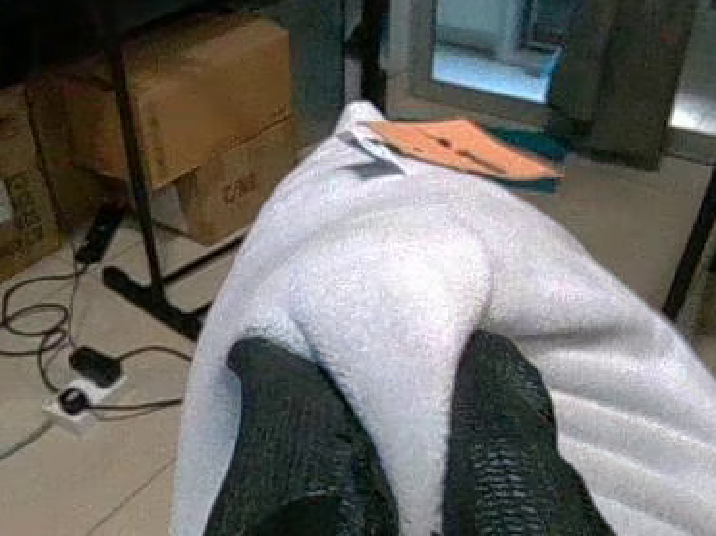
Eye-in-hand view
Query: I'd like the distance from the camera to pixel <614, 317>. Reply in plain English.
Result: The camera is separated from pixel <614, 317> by 119 mm.
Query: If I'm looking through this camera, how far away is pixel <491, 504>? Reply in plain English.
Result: The z-distance from the camera to pixel <491, 504> is 61 mm.
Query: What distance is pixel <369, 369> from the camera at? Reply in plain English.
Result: The camera's distance to pixel <369, 369> comes out to 72 mm.
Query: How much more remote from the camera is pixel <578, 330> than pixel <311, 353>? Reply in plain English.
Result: Along the depth axis, pixel <578, 330> lies beyond pixel <311, 353> by 34 mm.
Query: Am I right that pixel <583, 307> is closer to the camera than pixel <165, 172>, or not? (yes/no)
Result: Yes.
